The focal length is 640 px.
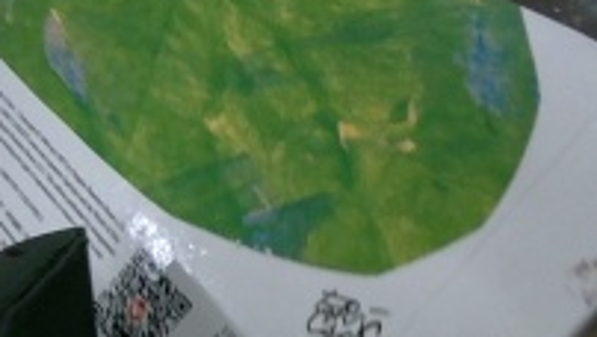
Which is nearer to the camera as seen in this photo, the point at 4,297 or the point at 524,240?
the point at 4,297

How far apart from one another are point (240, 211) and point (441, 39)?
39mm

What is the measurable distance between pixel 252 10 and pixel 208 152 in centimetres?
2.2

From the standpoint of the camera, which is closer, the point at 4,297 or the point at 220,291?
the point at 4,297

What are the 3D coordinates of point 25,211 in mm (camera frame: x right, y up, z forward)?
(-47, -7, 111)

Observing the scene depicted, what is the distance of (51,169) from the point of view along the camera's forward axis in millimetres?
113

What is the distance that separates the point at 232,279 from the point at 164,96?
30mm

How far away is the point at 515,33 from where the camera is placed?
0.310 feet

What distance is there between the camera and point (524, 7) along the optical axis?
0.096m

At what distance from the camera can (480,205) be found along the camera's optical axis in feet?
0.300

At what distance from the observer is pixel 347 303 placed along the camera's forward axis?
89 millimetres

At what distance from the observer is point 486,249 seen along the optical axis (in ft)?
0.293

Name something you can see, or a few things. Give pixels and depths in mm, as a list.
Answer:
- book (282, 84): 99 mm

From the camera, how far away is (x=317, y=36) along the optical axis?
0.095 metres

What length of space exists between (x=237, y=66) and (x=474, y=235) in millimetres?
42

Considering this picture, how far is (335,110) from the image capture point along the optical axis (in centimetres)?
9.8

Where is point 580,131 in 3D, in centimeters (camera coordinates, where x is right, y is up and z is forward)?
(4.1, 0.5, 9.1)
